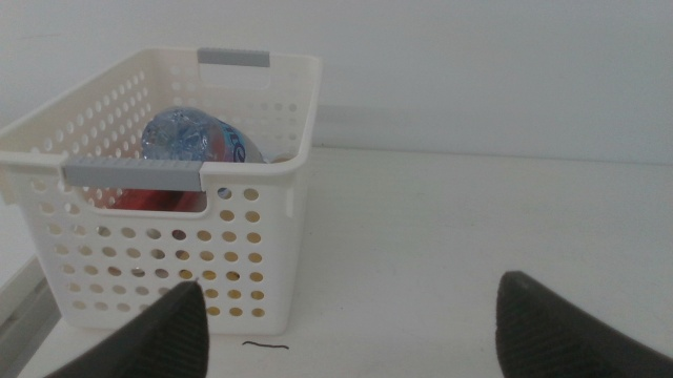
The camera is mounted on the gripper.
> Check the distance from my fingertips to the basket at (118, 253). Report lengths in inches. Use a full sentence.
The Euclidean distance from the gripper fingertips to the basket at (118, 253) is 8.4 in.
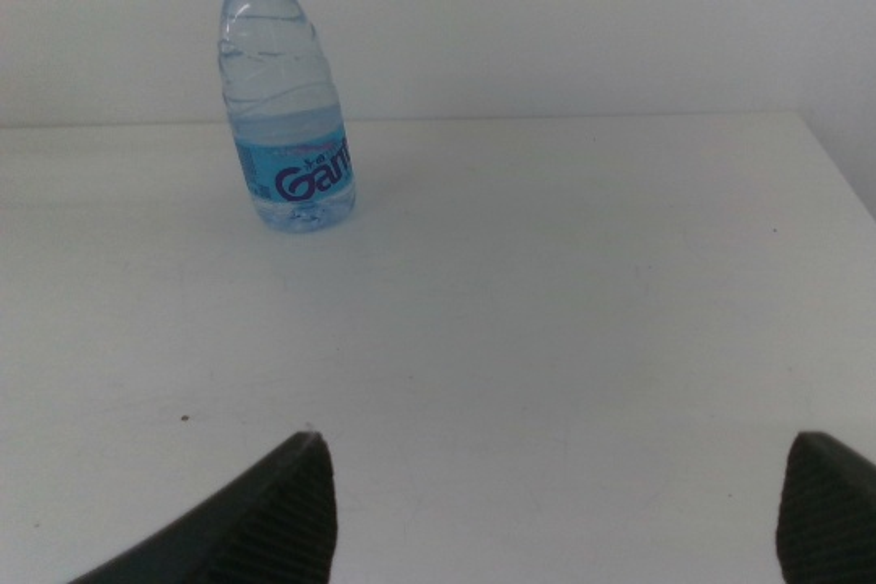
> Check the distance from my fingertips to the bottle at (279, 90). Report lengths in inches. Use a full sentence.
The Euclidean distance from the gripper fingertips to the bottle at (279, 90) is 14.5 in.
